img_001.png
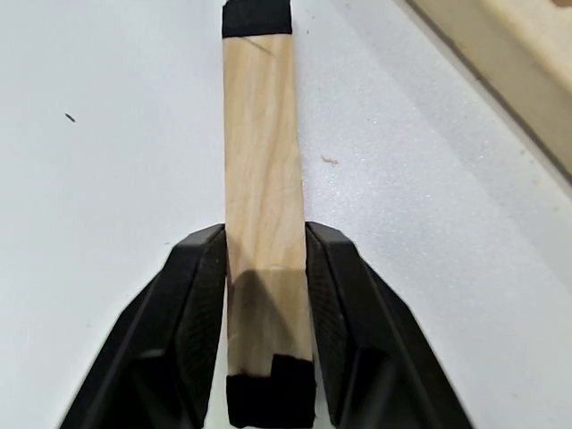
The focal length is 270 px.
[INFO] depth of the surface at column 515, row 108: 3.7 in.
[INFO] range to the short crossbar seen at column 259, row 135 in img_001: 3.5 in.
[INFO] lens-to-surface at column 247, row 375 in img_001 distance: 3.1 in.
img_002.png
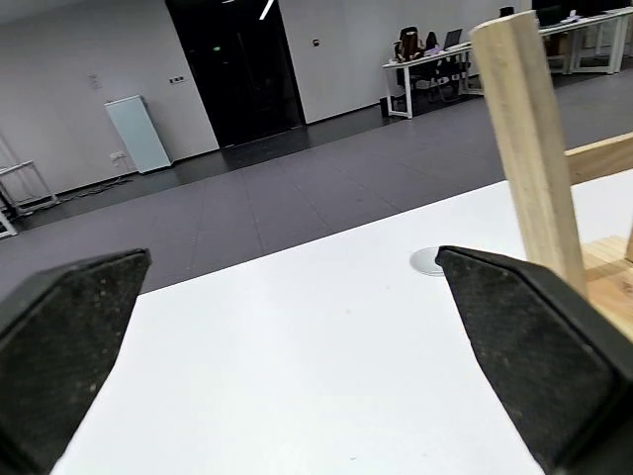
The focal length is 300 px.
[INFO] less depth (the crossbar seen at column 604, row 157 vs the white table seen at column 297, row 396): The crossbar.
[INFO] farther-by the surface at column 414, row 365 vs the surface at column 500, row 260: 7.6 in.
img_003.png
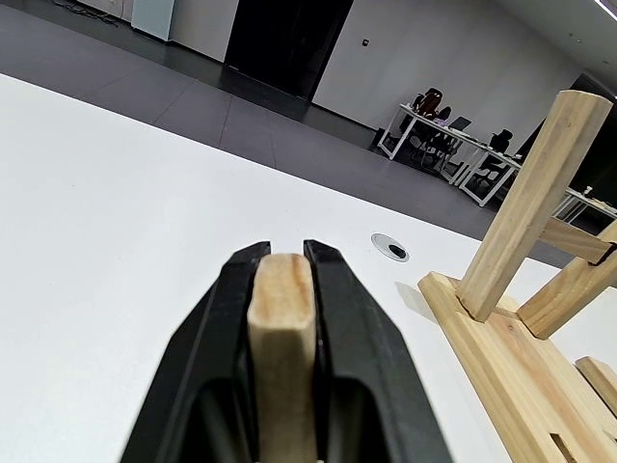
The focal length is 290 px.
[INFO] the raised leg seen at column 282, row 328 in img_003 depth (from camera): 2.3 in.
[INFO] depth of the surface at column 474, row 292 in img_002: 3.1 in.
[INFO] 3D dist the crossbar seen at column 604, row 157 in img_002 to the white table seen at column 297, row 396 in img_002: 11.6 in.
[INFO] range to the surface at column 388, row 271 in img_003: 14.7 in.
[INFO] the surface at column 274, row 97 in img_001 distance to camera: 3.6 in.
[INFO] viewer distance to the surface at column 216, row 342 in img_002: 13.8 in.
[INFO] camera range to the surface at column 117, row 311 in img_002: 3.2 in.
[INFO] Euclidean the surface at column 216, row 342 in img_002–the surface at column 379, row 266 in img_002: 9.1 in.
